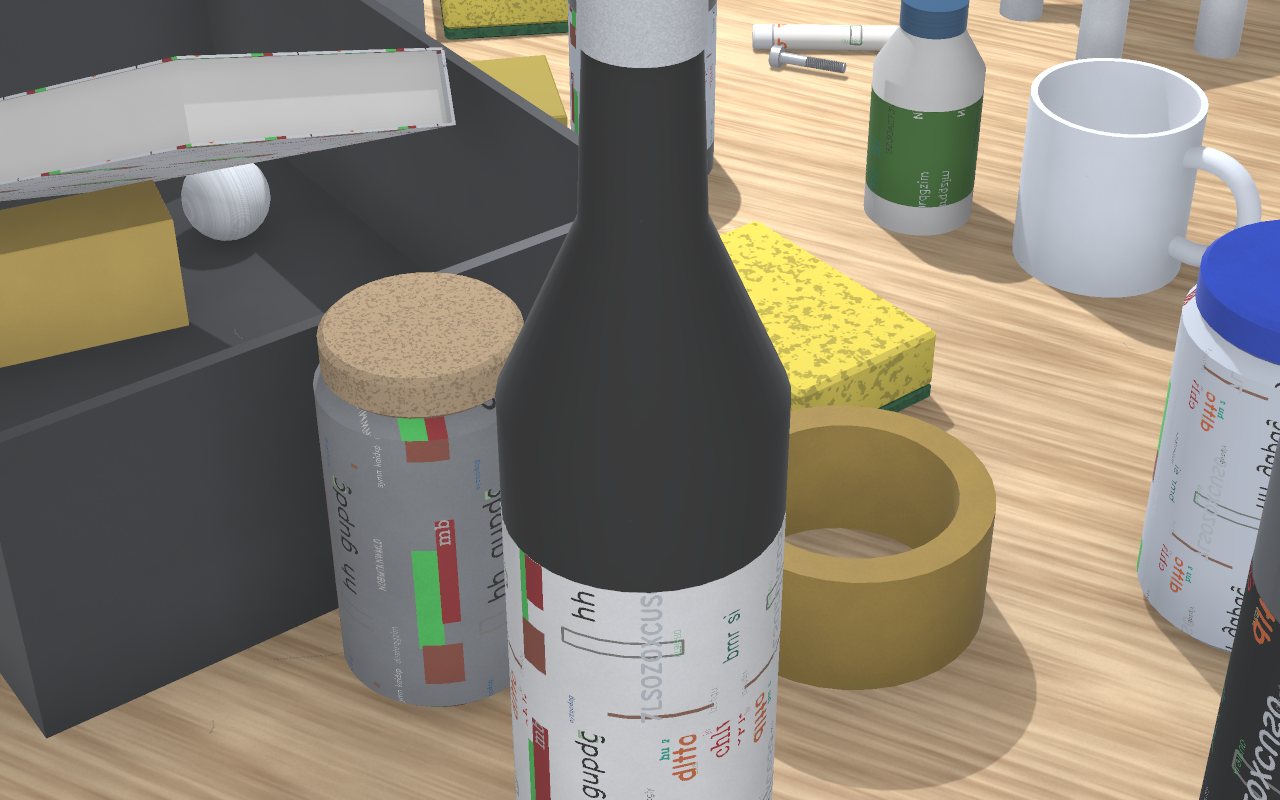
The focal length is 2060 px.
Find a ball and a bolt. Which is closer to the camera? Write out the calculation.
Ball: pixel (226, 201), depth ≈ 92.0 cm
Bolt: pixel (802, 60), depth ≈ 108.8 cm
Comparison: 92.0 < 108.8
Closer to the camera: ball
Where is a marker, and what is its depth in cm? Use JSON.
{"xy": [822, 36], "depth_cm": 110.5}
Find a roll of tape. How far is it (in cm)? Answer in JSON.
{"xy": [888, 596], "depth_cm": 68.2}
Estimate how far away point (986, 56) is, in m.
1.11
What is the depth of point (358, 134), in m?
0.77
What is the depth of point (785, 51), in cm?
111.3
